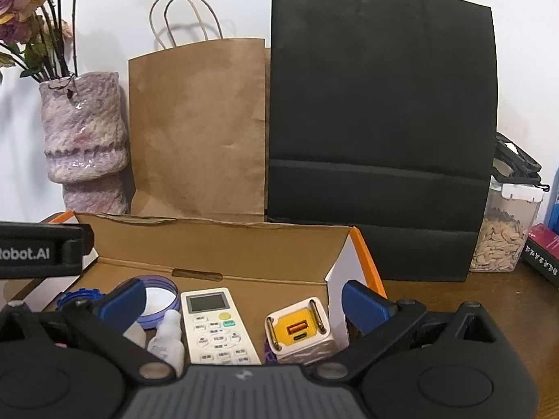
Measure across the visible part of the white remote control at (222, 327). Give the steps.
True size ≈ 4.6 cm
Opposite edges: (185, 332), (244, 325)
Size in pixels = sqrt((244 - 185)^2 + (332 - 325)^2) = 59 px
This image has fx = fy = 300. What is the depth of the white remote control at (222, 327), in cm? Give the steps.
Distance from the camera = focal length * true size / size in pixels = 300 * 4.6 / 59 = 23.4 cm
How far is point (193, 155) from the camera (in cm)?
35.9
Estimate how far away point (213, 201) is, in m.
0.363
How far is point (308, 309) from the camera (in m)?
0.181
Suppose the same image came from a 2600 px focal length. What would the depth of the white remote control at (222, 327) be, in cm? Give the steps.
Distance from the camera = focal length * true size / size in pixels = 2600 * 4.6 / 59 = 202.7 cm
